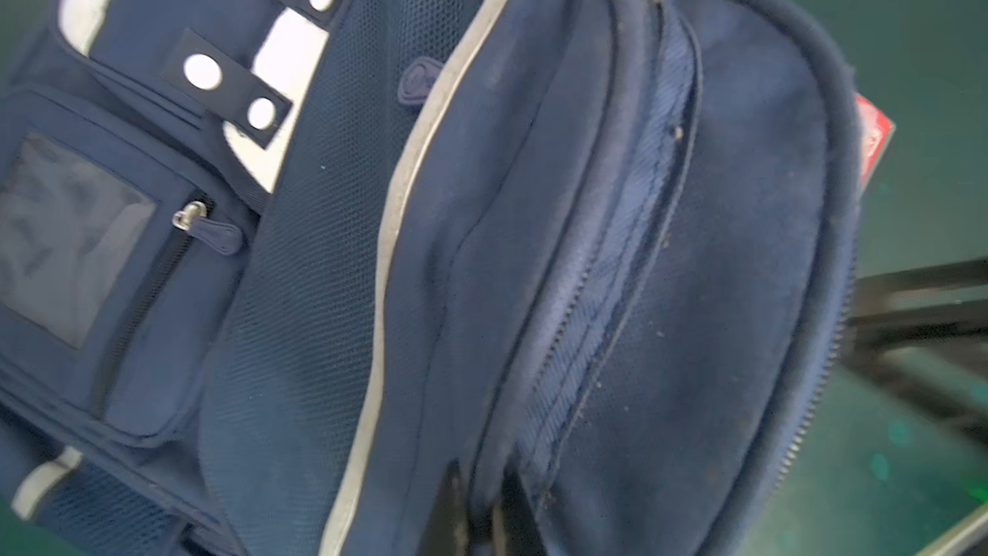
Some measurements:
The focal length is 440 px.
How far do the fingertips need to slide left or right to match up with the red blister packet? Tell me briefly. Just about 32.1 cm right.
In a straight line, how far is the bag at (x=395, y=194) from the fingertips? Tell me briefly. Around 7.3 cm, I'd say.
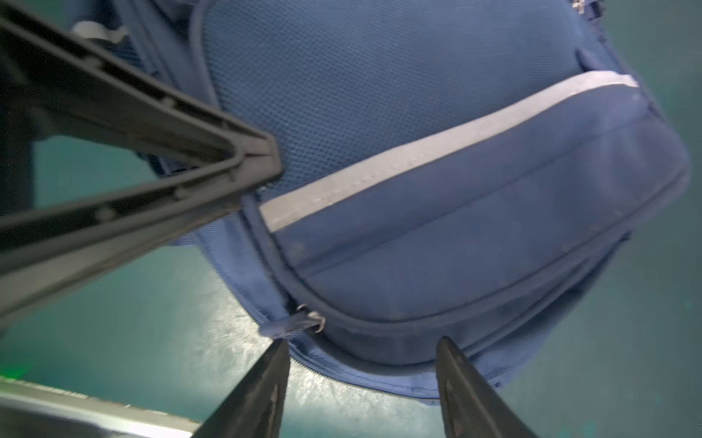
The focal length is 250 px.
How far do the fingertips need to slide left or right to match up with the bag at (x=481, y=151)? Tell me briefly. Just about 6.0 cm right.
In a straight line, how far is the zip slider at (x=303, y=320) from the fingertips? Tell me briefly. Around 2.4 cm, I'd say.
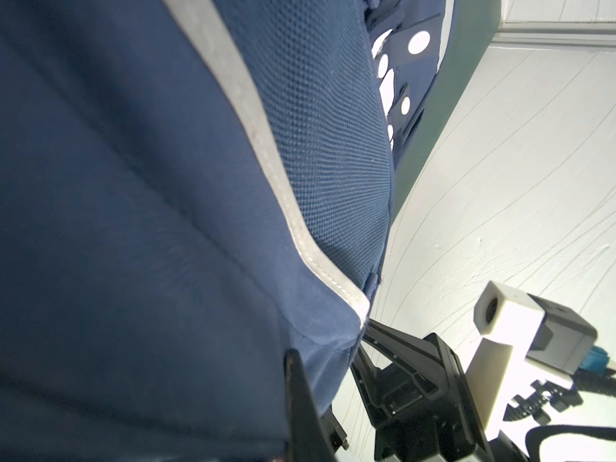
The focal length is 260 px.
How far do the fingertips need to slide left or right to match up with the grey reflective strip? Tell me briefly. Just about 1.1 cm left.
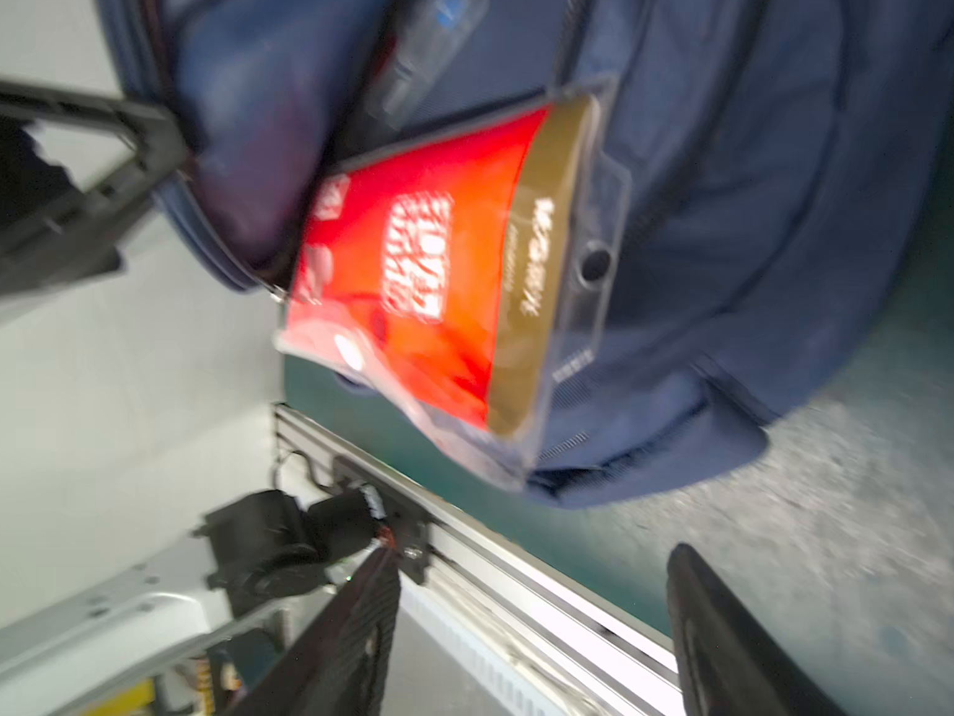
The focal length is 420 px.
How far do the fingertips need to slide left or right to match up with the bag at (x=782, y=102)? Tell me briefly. Just about 7.3 cm right.
